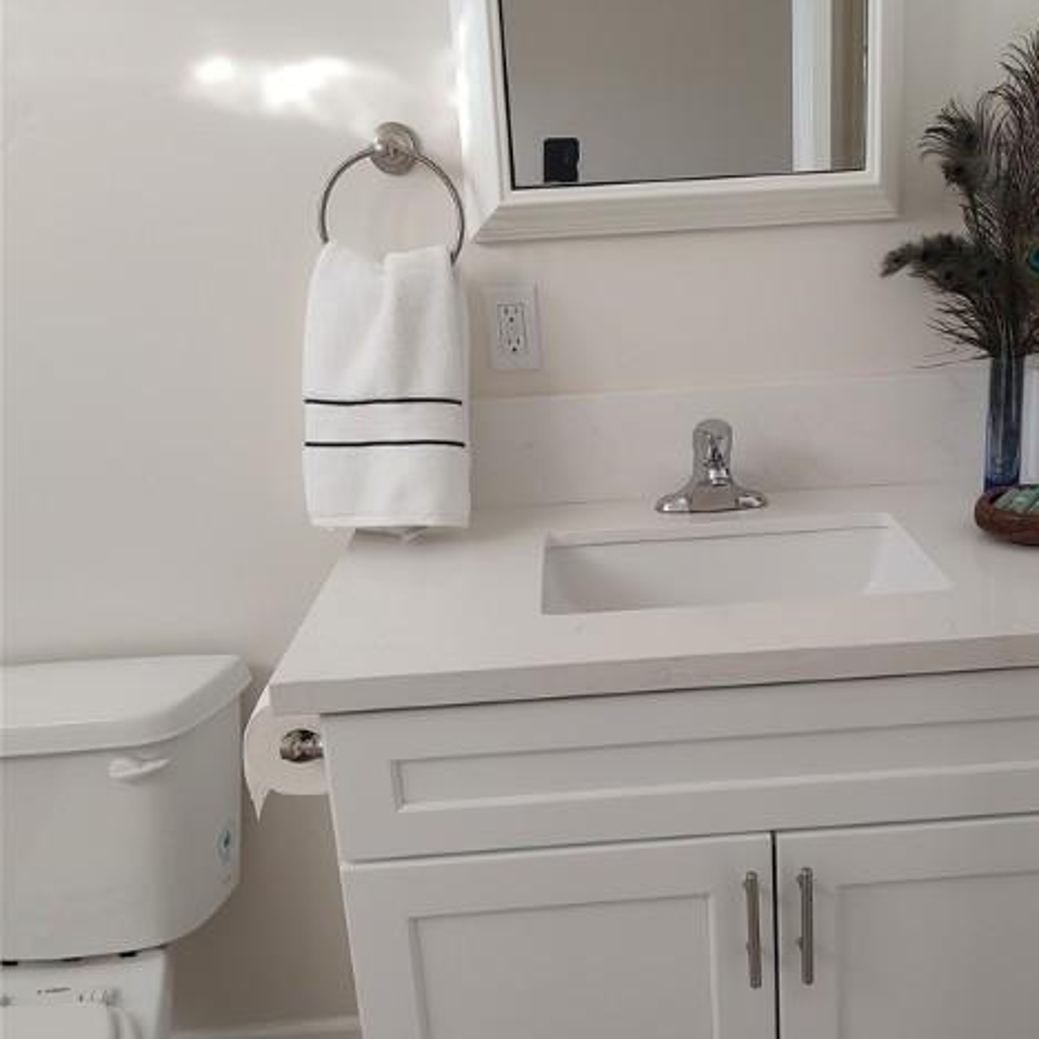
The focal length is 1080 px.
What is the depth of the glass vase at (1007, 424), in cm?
131.4
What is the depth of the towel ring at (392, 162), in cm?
134.4
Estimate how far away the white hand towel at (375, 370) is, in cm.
129.8
